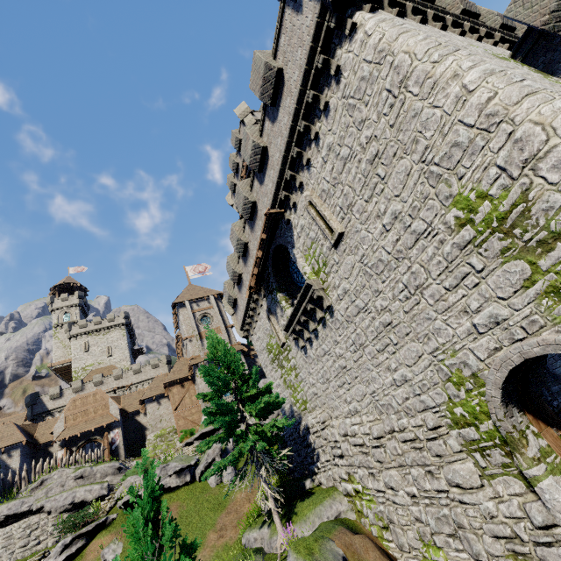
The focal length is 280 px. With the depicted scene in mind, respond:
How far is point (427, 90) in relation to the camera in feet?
21.2

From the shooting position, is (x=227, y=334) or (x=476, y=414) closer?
(x=476, y=414)

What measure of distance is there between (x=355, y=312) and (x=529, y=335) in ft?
16.8

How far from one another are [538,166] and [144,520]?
376 inches

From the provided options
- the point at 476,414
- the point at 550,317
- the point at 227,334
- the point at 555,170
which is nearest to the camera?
the point at 555,170

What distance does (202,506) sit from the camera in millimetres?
18234

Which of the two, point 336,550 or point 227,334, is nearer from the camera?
point 336,550

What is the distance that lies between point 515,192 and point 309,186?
7.06 metres

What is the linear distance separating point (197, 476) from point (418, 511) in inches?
681

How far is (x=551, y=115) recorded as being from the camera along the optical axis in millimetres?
4832

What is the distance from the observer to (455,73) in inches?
235

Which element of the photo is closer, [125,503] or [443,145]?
[443,145]

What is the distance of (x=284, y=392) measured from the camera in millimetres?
17922

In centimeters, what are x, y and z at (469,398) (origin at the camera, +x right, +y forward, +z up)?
(470, 698, -293)

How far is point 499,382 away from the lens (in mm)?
6164

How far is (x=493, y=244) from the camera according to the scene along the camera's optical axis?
5.87 m

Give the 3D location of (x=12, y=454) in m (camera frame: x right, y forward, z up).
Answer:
(-27.73, 29.05, -18.02)

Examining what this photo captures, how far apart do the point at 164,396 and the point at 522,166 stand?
1569 inches

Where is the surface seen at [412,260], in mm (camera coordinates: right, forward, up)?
(3610, 7676, 540)

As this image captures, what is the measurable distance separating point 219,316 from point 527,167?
35309mm

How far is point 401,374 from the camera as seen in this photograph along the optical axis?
347 inches

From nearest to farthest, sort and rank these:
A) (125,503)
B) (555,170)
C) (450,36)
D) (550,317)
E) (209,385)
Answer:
1. (555,170)
2. (550,317)
3. (450,36)
4. (209,385)
5. (125,503)

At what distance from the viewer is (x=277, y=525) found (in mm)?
11477
